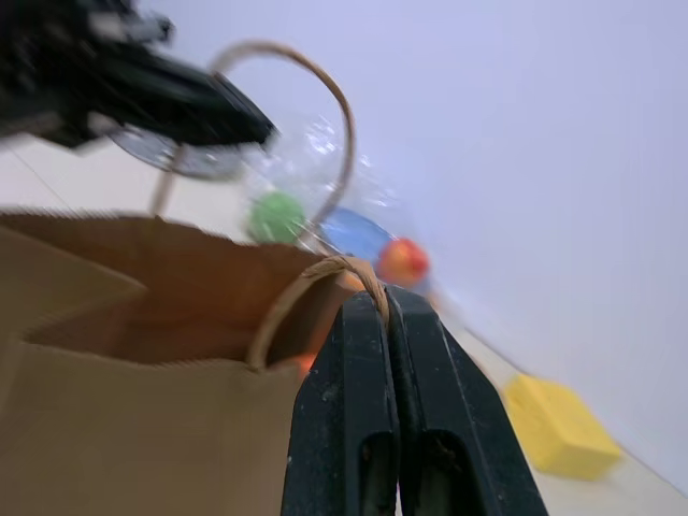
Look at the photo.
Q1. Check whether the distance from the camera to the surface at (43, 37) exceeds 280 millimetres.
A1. no

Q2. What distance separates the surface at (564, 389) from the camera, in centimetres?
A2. Maybe 54.4 centimetres.

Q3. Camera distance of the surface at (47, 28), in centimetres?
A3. It's roughly 14.5 centimetres from the lens.

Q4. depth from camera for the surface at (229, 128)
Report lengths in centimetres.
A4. About 16.9 centimetres from the camera.

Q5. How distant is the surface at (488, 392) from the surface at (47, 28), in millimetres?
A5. Estimated: 178 millimetres.

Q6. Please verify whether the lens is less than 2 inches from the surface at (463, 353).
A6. no

